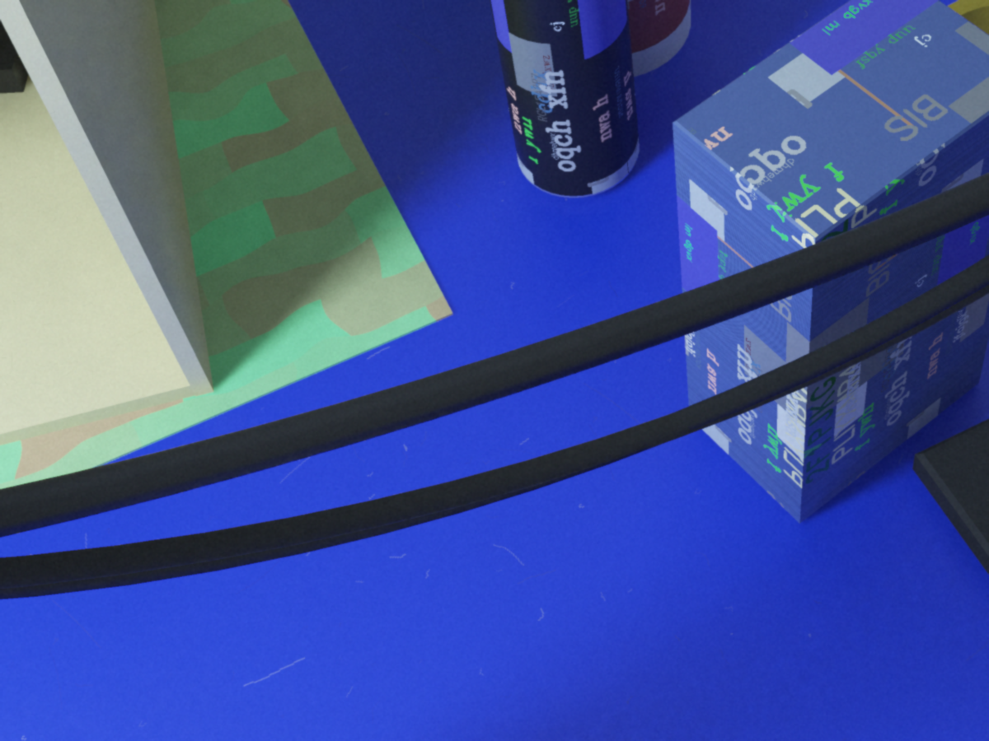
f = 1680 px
Q: When you look at this picture and think about how far things are from the camera, which would you say is nearer, the box @ (813, 178) or pixel (714, 319)?
(1) the box @ (813, 178) (2) pixel (714, 319)
A: 2
Q: At what distance from the camera does pixel (834, 288) appear?
(1) 1569 mm (2) 741 mm (3) 509 mm (4) 1078 mm
A: 3
Q: For this image, determine the depth of pixel (63, 275).
(1) 456 mm (2) 723 mm (3) 1145 mm (4) 288 mm
A: 2
Q: Does pixel (730, 188) appear deeper in the image than pixel (35, 275)?
(1) No (2) Yes
A: 1
